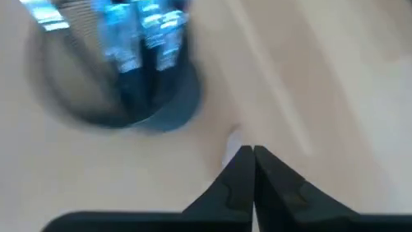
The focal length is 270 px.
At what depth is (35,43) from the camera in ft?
0.871

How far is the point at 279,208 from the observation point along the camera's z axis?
7.0 centimetres

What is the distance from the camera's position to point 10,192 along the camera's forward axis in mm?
249

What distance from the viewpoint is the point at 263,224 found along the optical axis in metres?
0.086

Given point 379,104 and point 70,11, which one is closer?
point 70,11

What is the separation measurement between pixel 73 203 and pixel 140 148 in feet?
0.247

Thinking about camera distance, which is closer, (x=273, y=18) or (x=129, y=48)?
(x=129, y=48)

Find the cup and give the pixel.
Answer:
[122, 78]

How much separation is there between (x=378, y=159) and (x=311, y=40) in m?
0.120

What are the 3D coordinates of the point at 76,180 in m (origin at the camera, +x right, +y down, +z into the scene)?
(-0.113, 0.057, 0.244)

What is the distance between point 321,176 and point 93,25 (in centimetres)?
20.3

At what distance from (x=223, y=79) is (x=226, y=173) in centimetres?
17.0

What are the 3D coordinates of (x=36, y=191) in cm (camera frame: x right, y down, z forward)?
(-14.8, 6.7, 24.7)

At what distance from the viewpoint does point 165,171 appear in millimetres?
236

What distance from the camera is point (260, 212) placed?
0.088 m

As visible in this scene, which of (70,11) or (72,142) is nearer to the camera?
(70,11)

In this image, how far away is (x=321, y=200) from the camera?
0.061 m

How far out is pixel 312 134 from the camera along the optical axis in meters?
0.226
